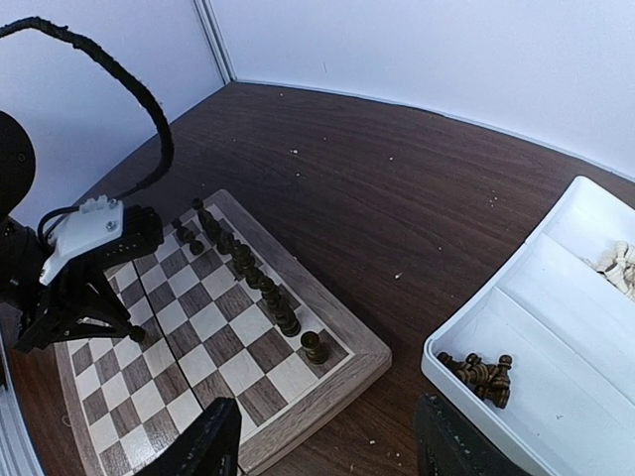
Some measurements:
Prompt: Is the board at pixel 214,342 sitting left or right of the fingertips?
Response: left

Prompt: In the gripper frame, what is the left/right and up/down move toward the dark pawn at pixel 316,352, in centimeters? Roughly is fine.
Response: left: 1 cm / down: 8 cm

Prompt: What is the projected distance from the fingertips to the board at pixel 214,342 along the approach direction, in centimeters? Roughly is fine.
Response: 15 cm

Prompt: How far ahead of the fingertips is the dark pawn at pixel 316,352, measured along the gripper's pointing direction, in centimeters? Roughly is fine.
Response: 12 cm

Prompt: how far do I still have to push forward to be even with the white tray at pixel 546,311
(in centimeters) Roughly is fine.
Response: 14 cm

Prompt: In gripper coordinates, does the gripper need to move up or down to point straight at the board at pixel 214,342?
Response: down

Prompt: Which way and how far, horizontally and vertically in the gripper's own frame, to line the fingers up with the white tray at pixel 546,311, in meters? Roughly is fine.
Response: right: 0.20 m / down: 0.07 m

